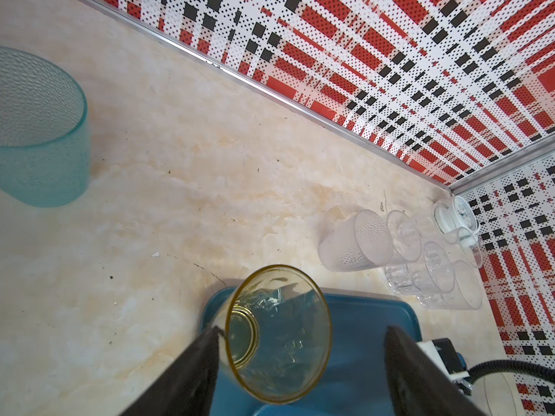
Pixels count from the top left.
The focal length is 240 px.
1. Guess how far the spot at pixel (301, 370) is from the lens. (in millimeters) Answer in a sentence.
It's about 183 millimetres away.
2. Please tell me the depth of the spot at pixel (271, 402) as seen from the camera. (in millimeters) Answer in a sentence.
It's roughly 148 millimetres from the lens.
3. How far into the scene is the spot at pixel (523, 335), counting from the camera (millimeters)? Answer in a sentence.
I'd say 567 millimetres.
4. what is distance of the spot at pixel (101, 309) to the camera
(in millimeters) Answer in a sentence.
I'd say 248 millimetres.
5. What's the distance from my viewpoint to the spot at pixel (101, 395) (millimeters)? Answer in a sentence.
The spot at pixel (101, 395) sits about 226 millimetres away.
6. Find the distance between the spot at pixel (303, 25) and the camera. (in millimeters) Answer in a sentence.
The spot at pixel (303, 25) sits about 420 millimetres away.
